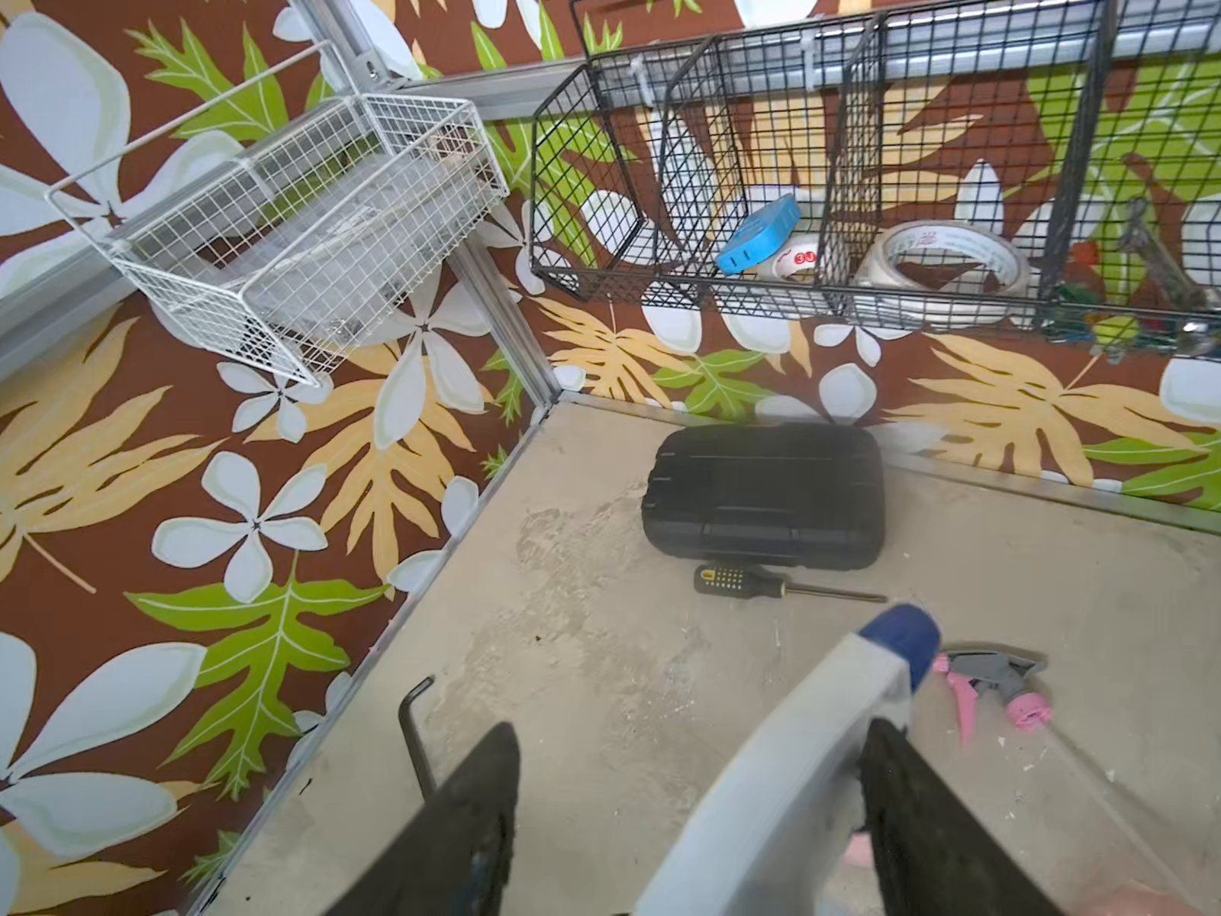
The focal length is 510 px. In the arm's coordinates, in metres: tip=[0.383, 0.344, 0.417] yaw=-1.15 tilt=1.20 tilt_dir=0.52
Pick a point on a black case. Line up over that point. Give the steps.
Black case: pixel (761, 496)
Where the gripper would land: (812, 902)
Error right in the image ≈ -0.002 m
Error up in the image ≈ 0.298 m
Image right, in the arm's axes = (cos(yaw), sin(yaw)) = (cos(-1.15), sin(-1.15)) = (0.408, -0.913)
Image up, in the arm's axes = (-sin(yaw), cos(yaw)) = (0.913, 0.408)
Move = error right · image right + error up · image up = -0.002 · (0.408, -0.913) + 0.298 · (0.913, 0.408) = (0.271, 0.123) m
New position = tip + move = (0.383, 0.344) + (0.271, 0.123) = (0.654, 0.467) m
Length of the move = √(0.271² + 0.123²) = 0.298 m
Lined up already (within 0.02 m)? 0.298 ≥ 0.02, so no
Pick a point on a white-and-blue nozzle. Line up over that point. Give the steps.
White-and-blue nozzle: pixel (813, 754)
Where the gripper would land: (812, 902)
Error right in the image ≈ 0.023 m
Error up in the image ≈ -0.005 m, ignoring height (the point only appears above the landing spot because of the viewpoint)
Image right, in the arm's axes = (cos(yaw), sin(yaw)) = (cos(-1.15), sin(-1.15)) = (0.408, -0.913)
Image up, in the arm's axes = (-sin(yaw), cos(yaw)) = (0.913, 0.408)
Move = error right · image right + error up · image up = 0.023 · (0.408, -0.913) + (-0.005) · (0.913, 0.408) = (0.005, -0.023) m
New position = tip + move = (0.383, 0.344) + (0.005, -0.023) = (0.388, 0.321) m
Length of the move = √(0.005² + (-0.023)²) = 0.024 m
Lined up already (within 0.02 m)? 0.024 ≥ 0.02, so no
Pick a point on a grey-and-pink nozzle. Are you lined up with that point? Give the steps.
Grey-and-pink nozzle: pixel (992, 671)
Where the gripper would land: (812, 902)
Error right in the image ≈ 0.171 m
Error up in the image ≈ 0.140 m
Image right, in the arm's axes = (cos(yaw), sin(yaw)) = (cos(-1.15), sin(-1.15)) = (0.408, -0.913)
Image up, in the arm's axes = (-sin(yaw), cos(yaw)) = (0.913, 0.408)
Move = error right · image right + error up · image up = 0.171 · (0.408, -0.913) + 0.140 · (0.913, 0.408) = (0.198, -0.099) m
New position = tip + move = (0.383, 0.344) + (0.198, -0.099) = (0.581, 0.245) m
Length of the move = √(0.198² + (-0.099)²) = 0.221 m
Lined up (within 0.02 m)? 0.221 ≥ 0.02, so no
